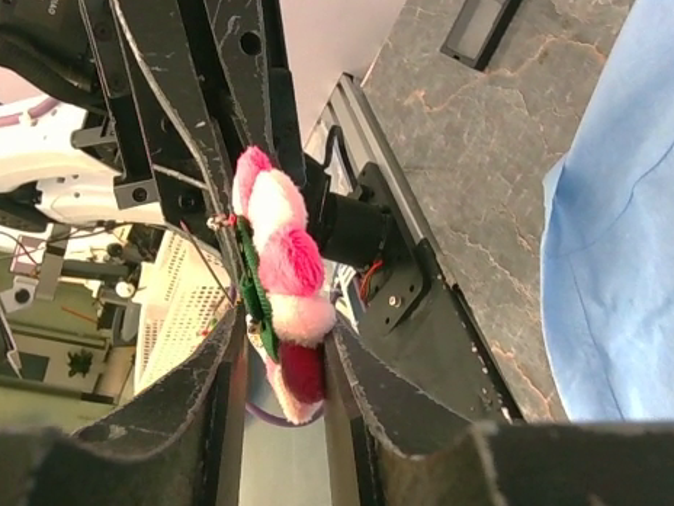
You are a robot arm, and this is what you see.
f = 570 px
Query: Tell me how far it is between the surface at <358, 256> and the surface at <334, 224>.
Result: approx. 1.6 inches
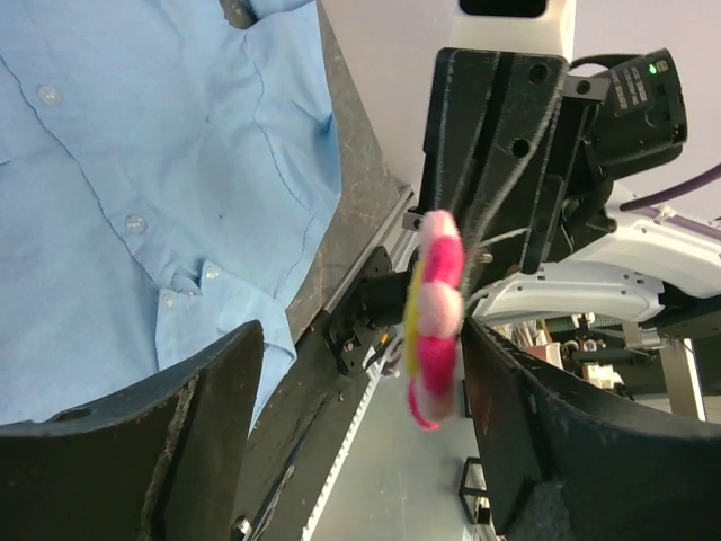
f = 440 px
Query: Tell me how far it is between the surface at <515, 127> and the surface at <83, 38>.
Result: approx. 11.2 inches
